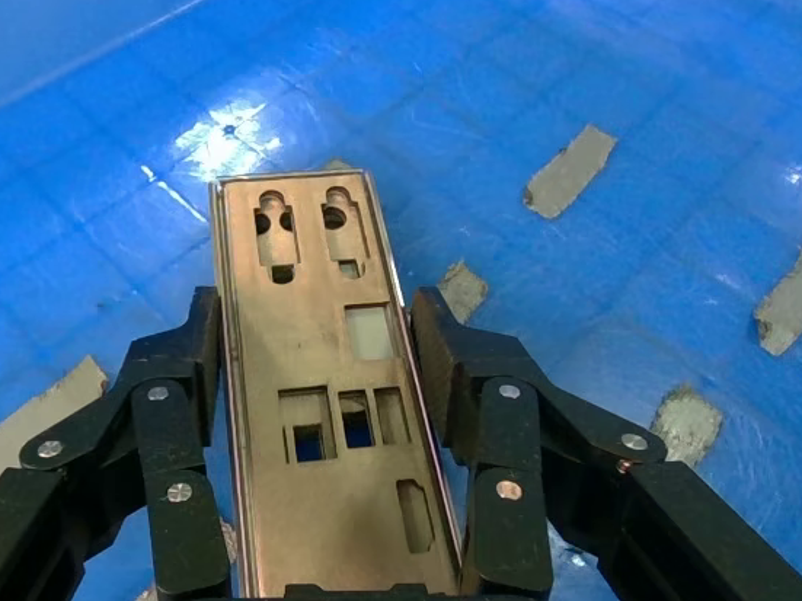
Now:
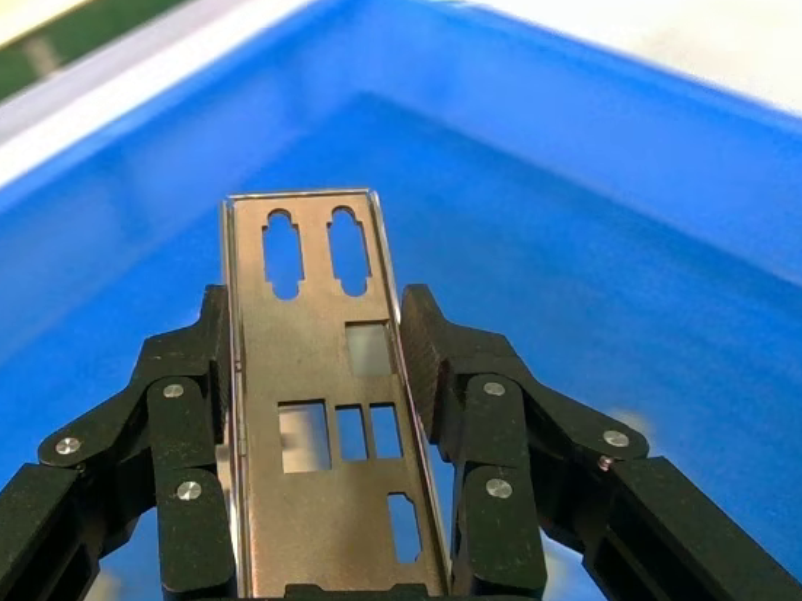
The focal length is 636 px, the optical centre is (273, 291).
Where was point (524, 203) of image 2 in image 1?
[702, 12]
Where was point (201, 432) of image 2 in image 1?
on the gripper
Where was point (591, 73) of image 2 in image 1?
out of view
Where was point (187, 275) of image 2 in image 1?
[258, 61]
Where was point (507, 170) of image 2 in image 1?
out of view
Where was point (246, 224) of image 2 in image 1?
moved
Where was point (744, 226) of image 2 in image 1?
out of view
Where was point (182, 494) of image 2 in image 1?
on the gripper
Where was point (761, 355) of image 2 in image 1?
out of view
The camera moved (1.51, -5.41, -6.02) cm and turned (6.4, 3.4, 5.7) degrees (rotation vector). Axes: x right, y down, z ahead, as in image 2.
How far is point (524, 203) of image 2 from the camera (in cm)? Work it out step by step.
Match in image 1: (702, 12)
Lens distortion: small
Without the rotation = (702, 12) rotated by (-6.4, -3.4, -5.7) degrees = (609, 65)
Shift in y = 65 - 203 = -138 px
Pixels from centre = 65 - 291 = -226 px
Depth = (focal length × move down - pixels from centre × move ahead) / shift = (636 × (-5.41) - (-226) × (-6.02)) / (-138) = (-3440.76 - 1360.52) / (-138) = -4801.28 / (-138) = 34.8 cm
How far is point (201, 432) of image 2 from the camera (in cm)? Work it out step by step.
Match in image 1: it moves with the camera, so can't triangulate
Depth by eye ≈ 10.8 cm
